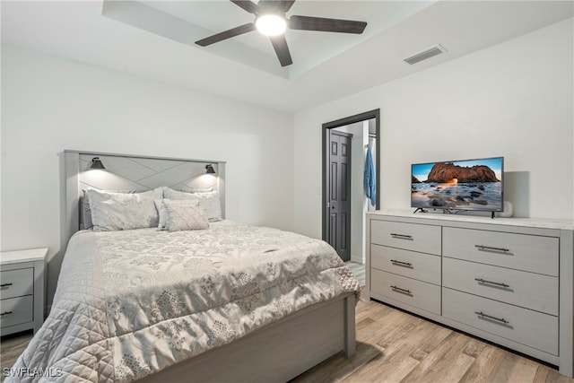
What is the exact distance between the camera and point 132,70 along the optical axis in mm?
2955

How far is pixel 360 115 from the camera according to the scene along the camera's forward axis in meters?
3.56

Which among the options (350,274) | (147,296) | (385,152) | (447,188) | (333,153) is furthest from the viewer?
(333,153)

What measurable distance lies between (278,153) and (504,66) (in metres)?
3.01

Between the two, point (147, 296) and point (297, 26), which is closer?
point (147, 296)

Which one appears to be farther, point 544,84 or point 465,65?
point 465,65

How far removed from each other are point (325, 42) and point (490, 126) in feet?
5.79

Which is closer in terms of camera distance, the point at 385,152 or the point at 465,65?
the point at 465,65

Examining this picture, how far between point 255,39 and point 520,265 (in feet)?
9.92

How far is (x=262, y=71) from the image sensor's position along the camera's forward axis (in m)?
2.99

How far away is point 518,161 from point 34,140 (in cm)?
445

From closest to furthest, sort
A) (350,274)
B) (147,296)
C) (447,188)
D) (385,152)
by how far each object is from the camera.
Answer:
(147,296), (350,274), (447,188), (385,152)

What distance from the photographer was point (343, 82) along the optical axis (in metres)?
3.25

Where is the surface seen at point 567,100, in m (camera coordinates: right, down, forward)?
(2.19, -0.71, 2.06)

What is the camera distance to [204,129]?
12.0ft

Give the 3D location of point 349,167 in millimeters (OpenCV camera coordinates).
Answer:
(1073, -417, 4527)

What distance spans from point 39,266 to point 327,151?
11.7 ft

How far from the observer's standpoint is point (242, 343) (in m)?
1.39

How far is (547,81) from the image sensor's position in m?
2.14

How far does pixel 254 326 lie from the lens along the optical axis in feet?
4.49

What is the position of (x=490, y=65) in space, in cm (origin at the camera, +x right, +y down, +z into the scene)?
(188, -117, 243)

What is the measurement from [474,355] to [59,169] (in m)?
3.99

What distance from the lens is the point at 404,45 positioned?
7.87ft
